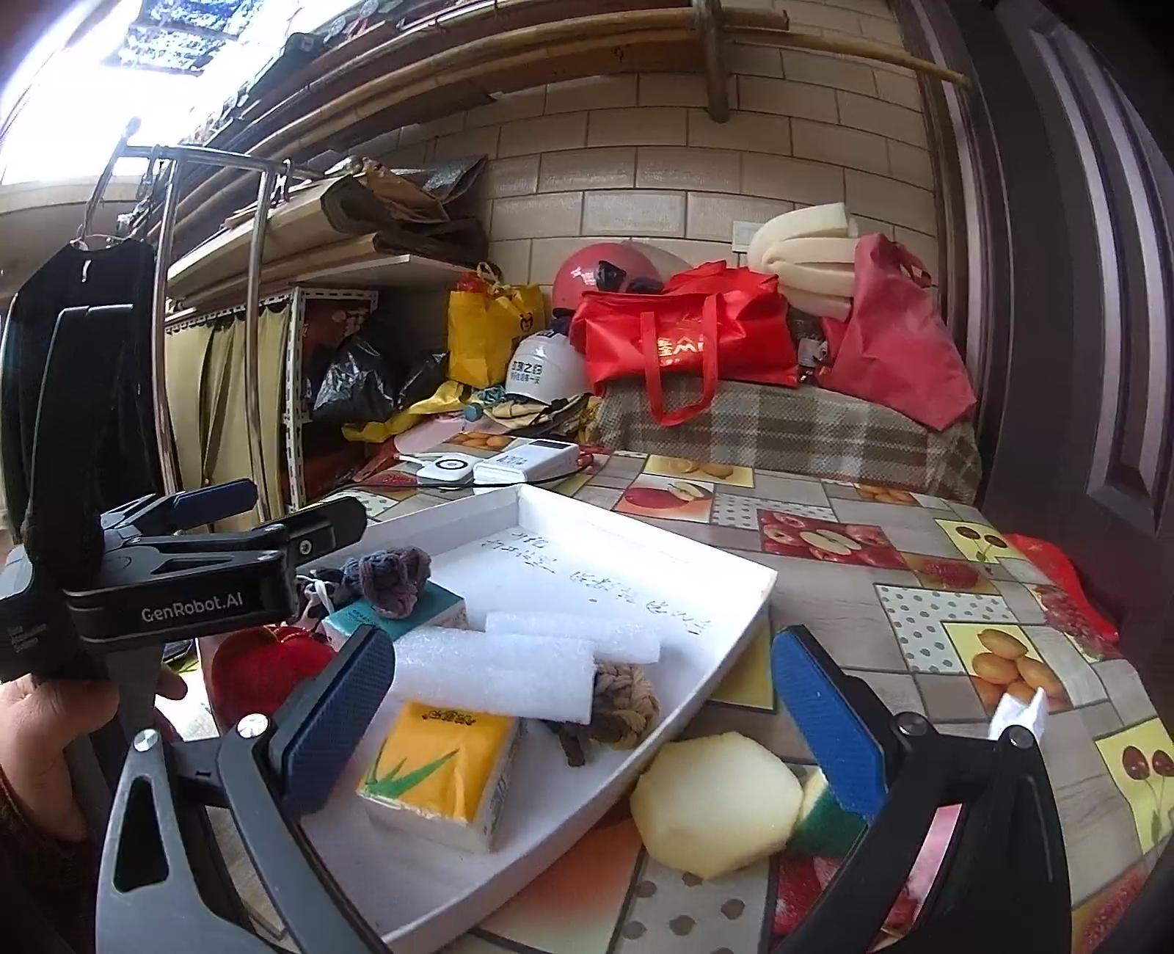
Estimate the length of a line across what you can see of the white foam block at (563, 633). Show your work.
Physical span ≈ 8.8 cm
Opposite edges: (485, 624), (660, 646)
Span in the image = √((660 − 485)² + (646 − 624)²) = 176 px
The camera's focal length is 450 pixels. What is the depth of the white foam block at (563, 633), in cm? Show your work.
Depth = focal length × physical span / span in the image = 450 × 8.8 / 176 = 22.5 cm
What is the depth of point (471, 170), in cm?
100.7
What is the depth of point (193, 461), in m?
1.13
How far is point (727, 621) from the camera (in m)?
0.29
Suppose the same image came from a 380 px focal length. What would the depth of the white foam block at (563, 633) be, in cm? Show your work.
Depth = focal length × physical span / span in the image = 380 × 8.8 / 176 = 19.0 cm
